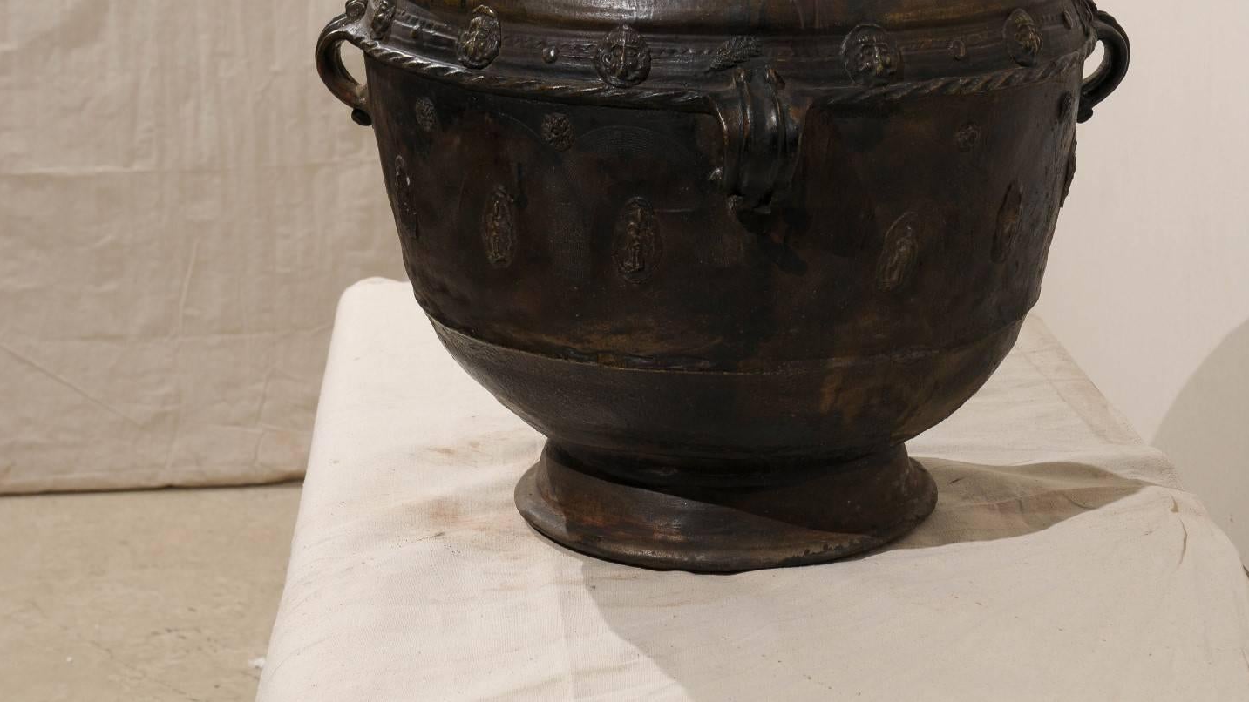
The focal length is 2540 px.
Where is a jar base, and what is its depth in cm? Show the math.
Location: (726, 509)
Edge pixels: (520, 509), (931, 509)
Size in the image = 931 − 520 = 411 px
True size ≈ 28.8 cm
Depth = focal length × true size / size in the image = 2540 × 28.8 / 411 = 178.0 cm
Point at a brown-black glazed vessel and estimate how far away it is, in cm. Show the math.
Location: (724, 196)
Edge pixels: (329, 84), (1048, 235)
Size in the image = √((1048 − 329)² + (235 − 84)²) = 735 px
True size ≈ 48.2 cm
Depth = focal length × true size / size in the image = 2540 × 48.2 / 735 = 166.6 cm
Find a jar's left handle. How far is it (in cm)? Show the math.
Location: (334, 59)
Edge pixels: (346, 3), (355, 121)
Size in the image = √((355 − 346)² + (121 − 3)²) = 118 px
True size ≈ 8.6 cm
Depth = focal length × true size / size in the image = 2540 × 8.6 / 118 = 185.1 cm
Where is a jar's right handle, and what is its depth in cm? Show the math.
Location: (1109, 58)
Edge pixels: (1089, 119), (1106, 12)
Size in the image = √((1106 − 1089)² + (119 − 12)²) = 108 px
True size ≈ 7.8 cm
Depth = focal length × true size / size in the image = 2540 × 7.8 / 108 = 183.4 cm
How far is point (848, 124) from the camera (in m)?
1.599
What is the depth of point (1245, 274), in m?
2.040
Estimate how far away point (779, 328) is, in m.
1.641
